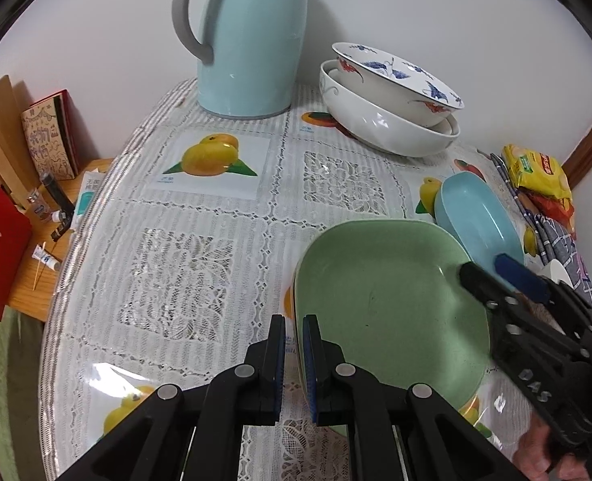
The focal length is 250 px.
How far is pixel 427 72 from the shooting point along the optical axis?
27.5cm

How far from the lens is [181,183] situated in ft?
0.65

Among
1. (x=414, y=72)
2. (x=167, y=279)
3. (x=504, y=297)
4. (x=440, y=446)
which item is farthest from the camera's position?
(x=414, y=72)

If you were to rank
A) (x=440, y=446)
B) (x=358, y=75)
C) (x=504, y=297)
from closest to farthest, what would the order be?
(x=440, y=446) → (x=504, y=297) → (x=358, y=75)

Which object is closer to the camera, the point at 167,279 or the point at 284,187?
the point at 167,279

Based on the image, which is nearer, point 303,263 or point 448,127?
point 303,263

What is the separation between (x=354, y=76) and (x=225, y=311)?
0.845 feet

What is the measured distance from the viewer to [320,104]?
1.052 ft

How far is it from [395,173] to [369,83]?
0.344 feet

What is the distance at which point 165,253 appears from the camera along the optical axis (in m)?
0.16

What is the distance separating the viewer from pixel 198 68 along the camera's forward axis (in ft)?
0.75

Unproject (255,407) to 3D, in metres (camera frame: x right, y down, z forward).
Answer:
(-0.012, 0.050, 0.062)

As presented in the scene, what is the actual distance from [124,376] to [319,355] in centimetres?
13.1

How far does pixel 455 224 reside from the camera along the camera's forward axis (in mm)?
228

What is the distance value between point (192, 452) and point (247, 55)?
29.6 centimetres

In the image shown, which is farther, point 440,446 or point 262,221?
point 262,221

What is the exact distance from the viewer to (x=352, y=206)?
217 millimetres

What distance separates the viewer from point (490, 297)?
0.10 m

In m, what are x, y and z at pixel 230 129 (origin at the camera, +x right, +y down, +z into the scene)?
(-0.072, -0.124, 0.250)

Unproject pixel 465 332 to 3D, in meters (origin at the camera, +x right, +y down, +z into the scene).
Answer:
(0.125, 0.064, 0.141)

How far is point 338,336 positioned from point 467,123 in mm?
501

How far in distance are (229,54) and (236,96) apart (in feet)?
0.18

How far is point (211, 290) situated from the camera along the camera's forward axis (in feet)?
0.51
